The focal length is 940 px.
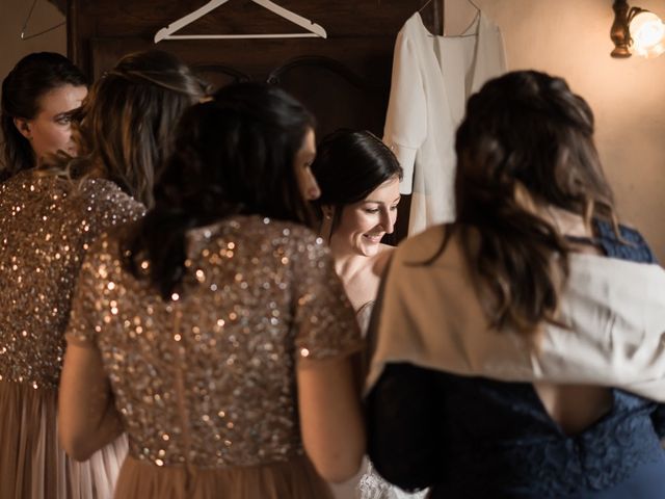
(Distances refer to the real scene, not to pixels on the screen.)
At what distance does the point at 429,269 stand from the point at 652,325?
13.1 inches

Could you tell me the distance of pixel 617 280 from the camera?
1258 millimetres

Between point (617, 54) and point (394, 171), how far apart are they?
1.34m

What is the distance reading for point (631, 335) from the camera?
1278mm

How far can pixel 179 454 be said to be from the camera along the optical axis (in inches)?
53.4

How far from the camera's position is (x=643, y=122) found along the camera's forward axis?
345cm

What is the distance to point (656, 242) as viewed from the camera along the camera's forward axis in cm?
347

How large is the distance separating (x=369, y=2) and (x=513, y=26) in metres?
0.55

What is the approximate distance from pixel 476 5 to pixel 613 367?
2.45 metres

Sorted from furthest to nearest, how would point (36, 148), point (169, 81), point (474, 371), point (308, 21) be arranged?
point (308, 21) → point (36, 148) → point (169, 81) → point (474, 371)

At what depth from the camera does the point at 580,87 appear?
3.45m

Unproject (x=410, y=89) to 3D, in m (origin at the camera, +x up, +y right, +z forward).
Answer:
(0.55, 0.27, 3.27)

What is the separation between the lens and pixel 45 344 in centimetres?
179

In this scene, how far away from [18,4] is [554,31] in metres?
2.03

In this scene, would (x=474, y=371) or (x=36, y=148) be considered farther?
(x=36, y=148)

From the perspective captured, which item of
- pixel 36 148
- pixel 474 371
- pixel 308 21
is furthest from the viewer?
pixel 308 21

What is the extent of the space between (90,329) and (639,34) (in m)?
2.56

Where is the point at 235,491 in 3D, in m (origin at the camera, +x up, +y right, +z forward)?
(-0.34, -0.14, 1.35)

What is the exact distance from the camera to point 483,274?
3.97ft

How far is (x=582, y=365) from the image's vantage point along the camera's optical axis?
1233mm

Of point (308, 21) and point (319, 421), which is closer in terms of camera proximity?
point (319, 421)

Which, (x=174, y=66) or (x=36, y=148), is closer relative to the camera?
(x=174, y=66)

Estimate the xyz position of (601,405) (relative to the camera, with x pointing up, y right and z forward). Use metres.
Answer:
(-0.22, 0.37, 1.31)
